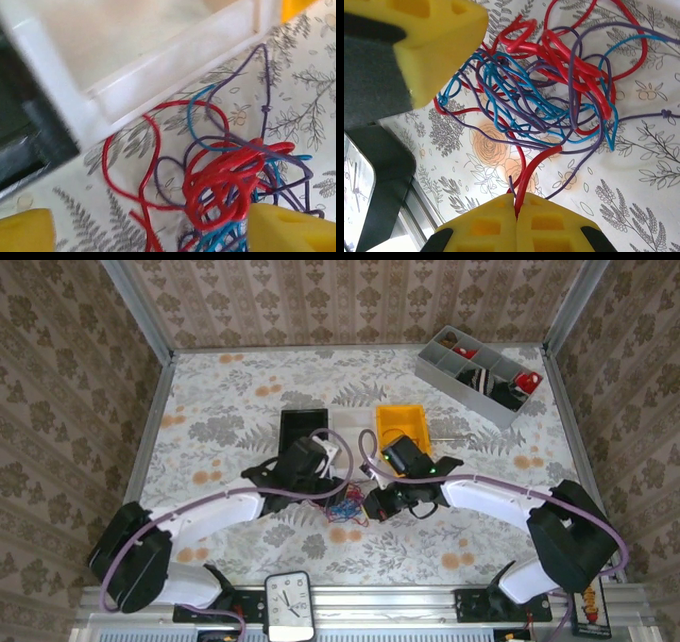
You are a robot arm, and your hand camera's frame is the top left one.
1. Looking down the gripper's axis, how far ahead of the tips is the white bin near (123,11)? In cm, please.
12.2 centimeters along the approach axis.
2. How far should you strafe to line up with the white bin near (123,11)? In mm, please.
For the white bin near (123,11): 14 millimeters to the left.
